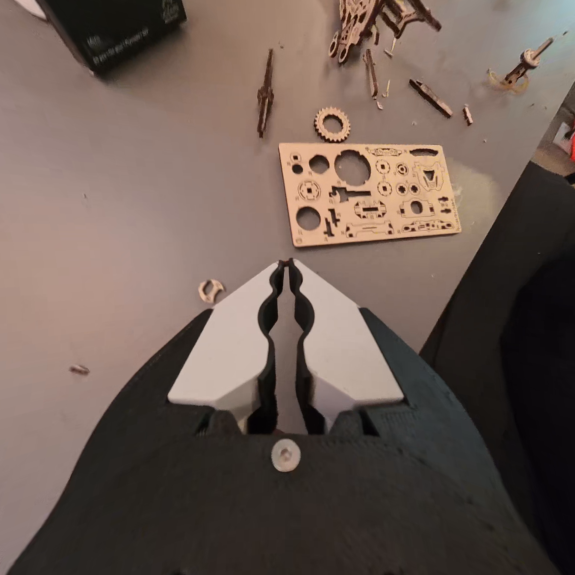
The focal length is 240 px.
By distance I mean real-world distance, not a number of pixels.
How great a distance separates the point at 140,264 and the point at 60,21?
16.2 cm

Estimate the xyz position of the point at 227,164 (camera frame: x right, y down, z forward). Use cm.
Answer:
(-5.1, -10.3, 20.2)

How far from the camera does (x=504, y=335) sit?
233mm

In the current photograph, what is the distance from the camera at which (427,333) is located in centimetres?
21.2

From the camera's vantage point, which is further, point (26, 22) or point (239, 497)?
point (26, 22)

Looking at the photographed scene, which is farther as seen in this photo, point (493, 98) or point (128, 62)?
point (493, 98)

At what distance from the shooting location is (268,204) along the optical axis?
203 mm

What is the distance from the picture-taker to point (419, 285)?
0.218 m

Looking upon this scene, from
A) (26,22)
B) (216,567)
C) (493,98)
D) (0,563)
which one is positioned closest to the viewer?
(216,567)

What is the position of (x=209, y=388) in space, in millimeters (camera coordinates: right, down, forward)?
(-21, 28, 66)

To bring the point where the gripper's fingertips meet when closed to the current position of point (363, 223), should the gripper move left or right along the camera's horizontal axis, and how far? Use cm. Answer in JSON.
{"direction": "right", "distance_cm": 6.6}

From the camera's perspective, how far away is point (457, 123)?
0.252 meters

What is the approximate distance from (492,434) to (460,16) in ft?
1.443

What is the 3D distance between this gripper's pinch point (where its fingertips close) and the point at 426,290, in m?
0.143

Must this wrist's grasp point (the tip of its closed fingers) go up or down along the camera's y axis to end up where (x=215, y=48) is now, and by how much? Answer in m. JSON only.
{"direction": "up", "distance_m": 0.197}

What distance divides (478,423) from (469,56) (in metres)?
0.381

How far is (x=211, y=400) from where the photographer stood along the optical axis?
0.063 meters

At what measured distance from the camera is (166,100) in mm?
200

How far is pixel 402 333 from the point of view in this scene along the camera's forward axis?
208mm

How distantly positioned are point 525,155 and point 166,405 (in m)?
0.392

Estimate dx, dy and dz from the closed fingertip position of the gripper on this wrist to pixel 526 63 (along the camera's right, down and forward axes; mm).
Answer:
(247, -216, 97)

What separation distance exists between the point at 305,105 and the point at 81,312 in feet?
0.825

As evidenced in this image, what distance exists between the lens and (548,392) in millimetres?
193

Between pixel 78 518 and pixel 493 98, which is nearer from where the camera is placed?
pixel 78 518

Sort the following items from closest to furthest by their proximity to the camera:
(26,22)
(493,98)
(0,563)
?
(0,563) → (26,22) → (493,98)

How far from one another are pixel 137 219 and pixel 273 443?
0.192 meters

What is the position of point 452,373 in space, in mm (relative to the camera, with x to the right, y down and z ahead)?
(149, 77, 218)
